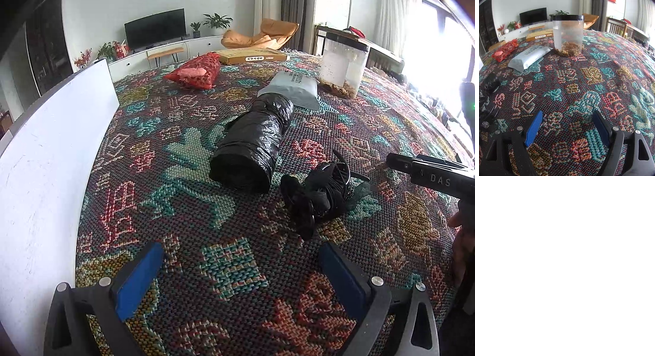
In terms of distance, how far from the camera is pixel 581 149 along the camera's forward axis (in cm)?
8.6

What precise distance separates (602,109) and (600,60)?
0.468 ft

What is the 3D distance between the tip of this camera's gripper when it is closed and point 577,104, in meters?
0.021

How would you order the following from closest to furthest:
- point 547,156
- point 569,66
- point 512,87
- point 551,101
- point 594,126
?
point 547,156
point 594,126
point 551,101
point 512,87
point 569,66

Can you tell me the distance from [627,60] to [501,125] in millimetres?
396

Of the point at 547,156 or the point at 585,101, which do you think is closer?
the point at 547,156

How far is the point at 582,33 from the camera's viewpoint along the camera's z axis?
0.619 feet

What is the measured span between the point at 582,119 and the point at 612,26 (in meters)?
2.528

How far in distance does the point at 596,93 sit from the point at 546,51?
183mm

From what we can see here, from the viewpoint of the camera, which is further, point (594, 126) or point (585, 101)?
point (585, 101)

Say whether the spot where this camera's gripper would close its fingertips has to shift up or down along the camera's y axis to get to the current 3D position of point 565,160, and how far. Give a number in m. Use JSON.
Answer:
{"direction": "down", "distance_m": 0.052}

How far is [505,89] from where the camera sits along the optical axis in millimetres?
151

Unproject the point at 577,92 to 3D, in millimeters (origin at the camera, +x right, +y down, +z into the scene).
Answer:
(19, 7, 144)

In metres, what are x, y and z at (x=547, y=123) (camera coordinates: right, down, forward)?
(-0.028, 0.050, 0.110)

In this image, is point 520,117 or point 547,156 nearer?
point 547,156

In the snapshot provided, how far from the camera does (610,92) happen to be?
0.142 meters

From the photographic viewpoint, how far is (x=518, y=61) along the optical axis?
0.597 ft

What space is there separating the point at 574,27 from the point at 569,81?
0.131 m

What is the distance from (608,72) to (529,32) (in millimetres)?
2829

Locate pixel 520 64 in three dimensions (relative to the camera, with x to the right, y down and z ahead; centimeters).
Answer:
(-11.4, -5.9, 17.7)

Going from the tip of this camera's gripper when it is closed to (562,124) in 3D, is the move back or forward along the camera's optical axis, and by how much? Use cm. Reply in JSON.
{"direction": "back", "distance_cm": 1.9}

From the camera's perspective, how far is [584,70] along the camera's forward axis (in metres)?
0.181

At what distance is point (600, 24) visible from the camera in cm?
178.8

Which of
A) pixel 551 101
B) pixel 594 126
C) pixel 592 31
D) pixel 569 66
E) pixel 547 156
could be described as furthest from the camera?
pixel 592 31

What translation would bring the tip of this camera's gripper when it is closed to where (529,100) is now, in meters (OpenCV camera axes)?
(-0.065, -0.017, 0.004)

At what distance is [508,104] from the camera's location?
0.416ft

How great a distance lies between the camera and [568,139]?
0.095m
